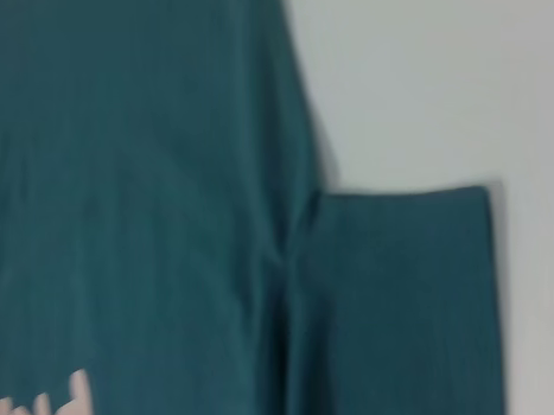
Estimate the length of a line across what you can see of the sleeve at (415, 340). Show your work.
True span ≈ 9.2 cm
Edges: (290, 345), (500, 338)
Span in pixels = √((500 − 290)² + (345 − 338)²) = 210 px
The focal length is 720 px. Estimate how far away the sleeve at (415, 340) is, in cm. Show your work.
Distance = focal length × true span / span in pixels = 720 × 9.2 / 210 = 31.5 cm
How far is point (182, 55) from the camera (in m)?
0.444
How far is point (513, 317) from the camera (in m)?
0.277
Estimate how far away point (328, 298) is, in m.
0.329
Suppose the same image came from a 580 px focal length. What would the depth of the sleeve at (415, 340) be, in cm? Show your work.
Distance = focal length × true span / span in pixels = 580 × 9.2 / 210 = 25.4 cm
